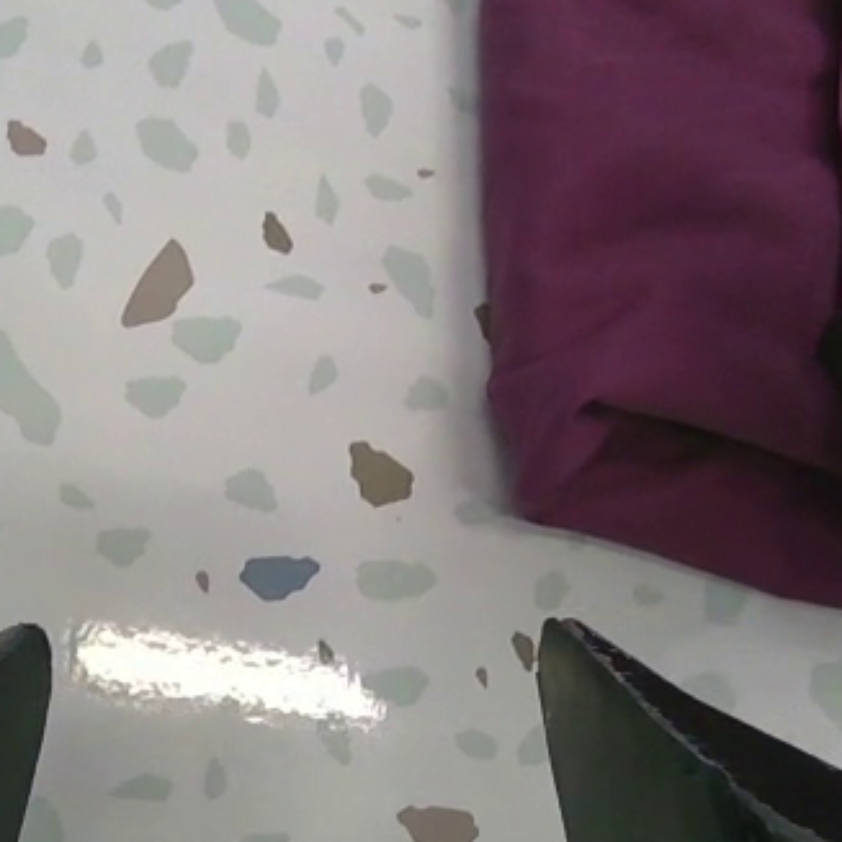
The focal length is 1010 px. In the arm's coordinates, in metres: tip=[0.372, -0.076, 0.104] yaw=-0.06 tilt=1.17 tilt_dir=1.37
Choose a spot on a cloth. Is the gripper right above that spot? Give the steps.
Cloth: pixel (789, 78)
Spot straight below the gripper: (188, 693)
Error right in the picture ≈ 0.173 m
Error up in the picture ≈ 0.191 m
Picture right, in the arm's axes = (cos(yaw), sin(yaw)) = (cos(-0.06), sin(-0.06)) = (0.998, -0.060)
Picture up, in the arm's axes = (-sin(yaw), cos(yaw)) = (0.060, 0.998)
Move = error right * picture right + error up * picture up = 0.173 * (0.998, -0.060) + 0.191 * (0.060, 0.998) = (0.184, 0.180) m
Goal = tip + move = (0.372, -0.076) + (0.184, 0.180) = (0.556, 0.104) m
Length of the move = sqrt(0.184^2 + 0.180^2) = 0.257 m
Lined up (within 0.02 m)? 0.257 >= 0.02, so no
